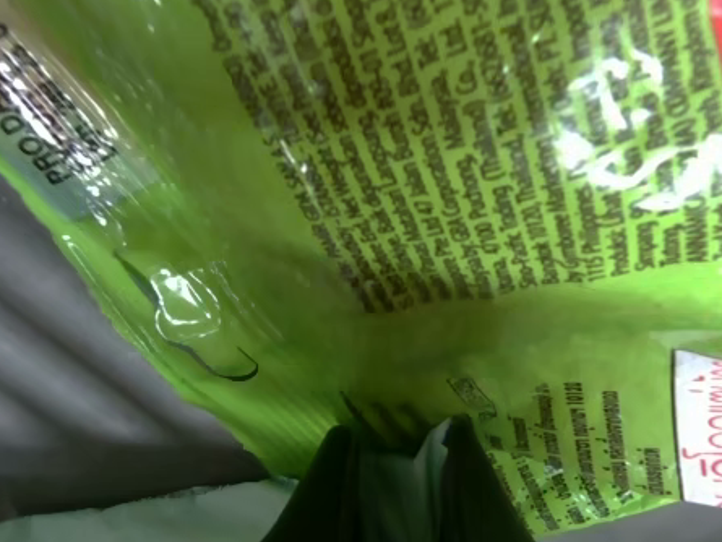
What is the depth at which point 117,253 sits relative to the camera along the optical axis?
0.278 ft

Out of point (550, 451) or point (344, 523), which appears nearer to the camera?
point (344, 523)

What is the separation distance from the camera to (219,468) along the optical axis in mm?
116

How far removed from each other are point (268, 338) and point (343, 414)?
0.066 feet

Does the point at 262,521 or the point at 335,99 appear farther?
the point at 262,521

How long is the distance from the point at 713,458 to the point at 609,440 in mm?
19

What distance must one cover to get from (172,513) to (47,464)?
0.095ft

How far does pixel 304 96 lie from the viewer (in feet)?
0.228

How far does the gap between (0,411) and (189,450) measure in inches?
1.53

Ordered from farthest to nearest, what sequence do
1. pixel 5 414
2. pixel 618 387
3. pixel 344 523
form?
pixel 5 414 > pixel 618 387 > pixel 344 523

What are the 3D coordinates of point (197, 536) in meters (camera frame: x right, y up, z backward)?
(-0.036, -0.058, -0.117)

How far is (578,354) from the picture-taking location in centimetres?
8.5

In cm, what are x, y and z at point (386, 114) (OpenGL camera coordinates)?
(0.3, 2.0, -6.9)

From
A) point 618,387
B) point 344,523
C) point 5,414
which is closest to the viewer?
point 344,523

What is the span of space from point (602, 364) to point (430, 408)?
0.098 feet

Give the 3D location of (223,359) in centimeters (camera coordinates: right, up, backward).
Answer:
(-2.4, -1.5, -9.3)

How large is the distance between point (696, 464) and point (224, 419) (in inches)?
3.46

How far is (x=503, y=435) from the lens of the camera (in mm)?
93

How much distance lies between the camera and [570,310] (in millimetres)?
81

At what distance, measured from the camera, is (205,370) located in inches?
3.70

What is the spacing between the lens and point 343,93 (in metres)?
0.069

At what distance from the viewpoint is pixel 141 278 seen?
8.6 centimetres

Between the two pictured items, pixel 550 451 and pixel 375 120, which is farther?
pixel 550 451
